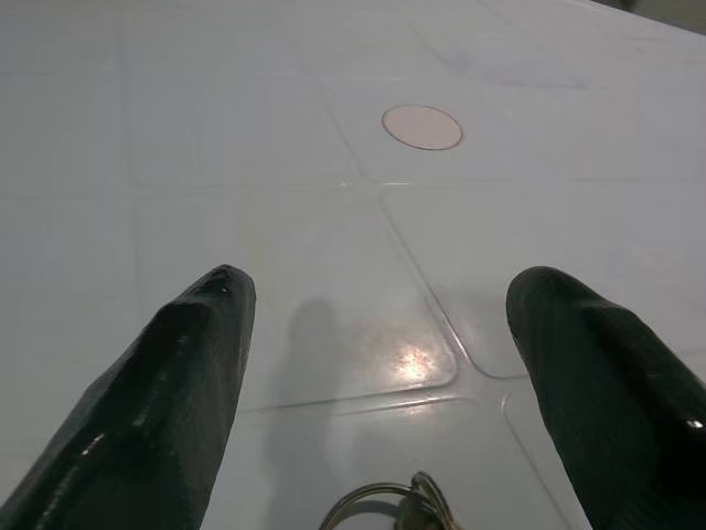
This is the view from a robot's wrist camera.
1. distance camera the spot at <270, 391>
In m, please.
0.140 m
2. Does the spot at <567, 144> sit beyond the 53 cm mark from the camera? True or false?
false
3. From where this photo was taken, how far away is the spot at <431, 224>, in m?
0.203 m
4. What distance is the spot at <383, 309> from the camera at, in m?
0.167 m
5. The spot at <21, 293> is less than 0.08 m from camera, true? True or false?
false
